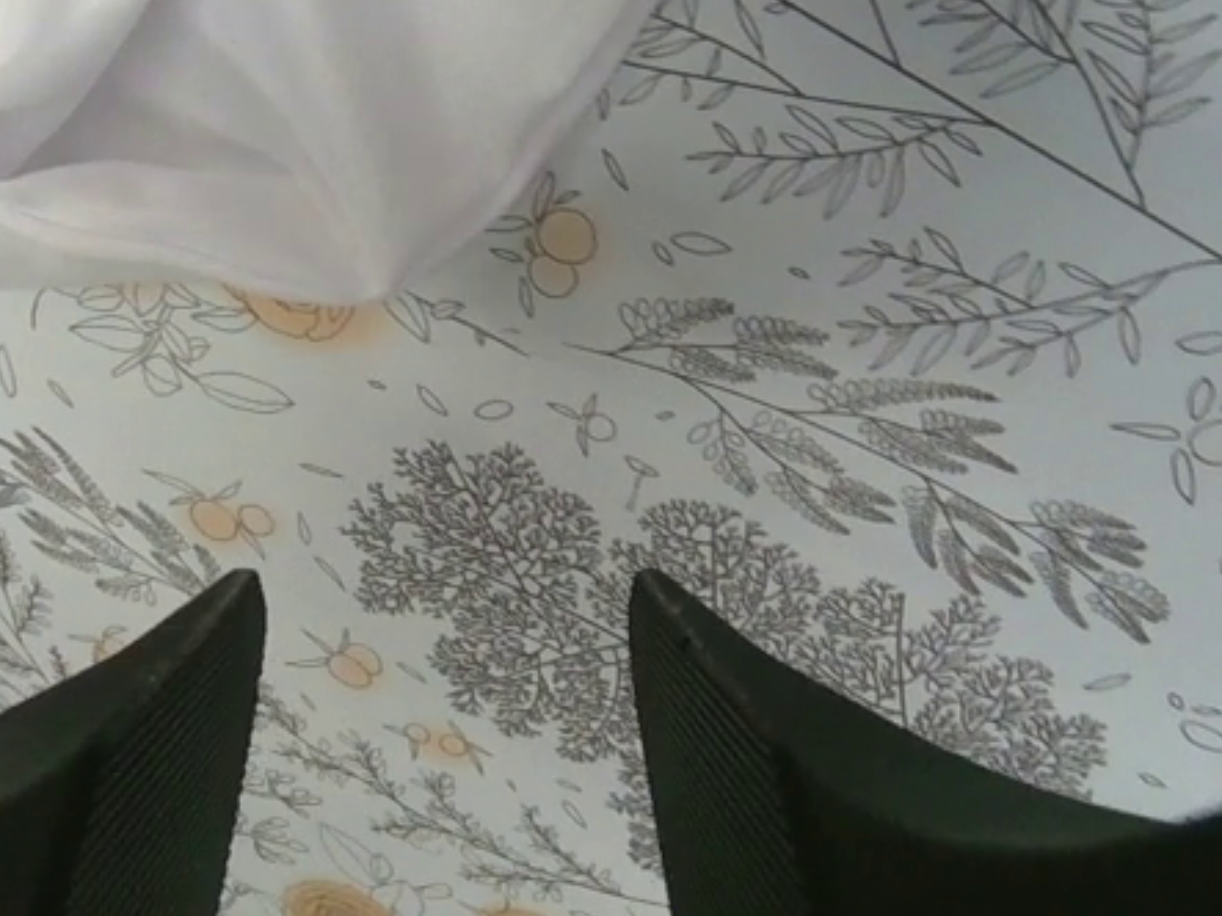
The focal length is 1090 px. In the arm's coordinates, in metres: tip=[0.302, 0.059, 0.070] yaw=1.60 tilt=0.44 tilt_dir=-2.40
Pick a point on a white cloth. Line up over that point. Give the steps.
White cloth: at (266, 34)
Where the gripper would land: (544, 396)
Error right in the image ≈ -0.049 m
Error up in the image ≈ 0.060 m
Image right, in the arm's axes = (cos(yaw), sin(yaw)) = (cos(1.60), sin(1.60)) = (-0.029, 1.000)
Image up, in the arm's axes = (-sin(yaw), cos(yaw)) = (-1.000, -0.029)
Move = error right · image right + error up · image up = -0.049 · (-0.029, 1.000) + 0.060 · (-1.000, -0.029) = (-0.059, -0.051) m
New position = tip + move = (0.302, 0.059) + (-0.059, -0.051) = (0.243, 0.008) m
Distance to move = √((-0.059)² + (-0.051)²) = 0.078 m
Already lined up (within 0.02 m)? 0.078 ≥ 0.02, so no
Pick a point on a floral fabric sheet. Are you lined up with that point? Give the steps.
Floral fabric sheet: at (903, 324)
Where the gripper would land: (544, 396)
Error right in the image ≈ 0.058 m
Error up in the image ≈ 0.022 m
Image right, in the arm's axes = (cos(yaw), sin(yaw)) = (cos(1.60), sin(1.60)) = (-0.029, 1.000)
Image up, in the arm's axes = (-sin(yaw), cos(yaw)) = (-1.000, -0.029)
Move = error right · image right + error up · image up = 0.058 · (-0.029, 1.000) + 0.022 · (-1.000, -0.029) = (-0.024, 0.057) m
New position = tip + move = (0.302, 0.059) + (-0.024, 0.057) = (0.278, 0.116) m
Distance to move = √((-0.024)² + 0.057²) = 0.062 m
Lined up (within 0.02 m)? 0.062 ≥ 0.02, so no
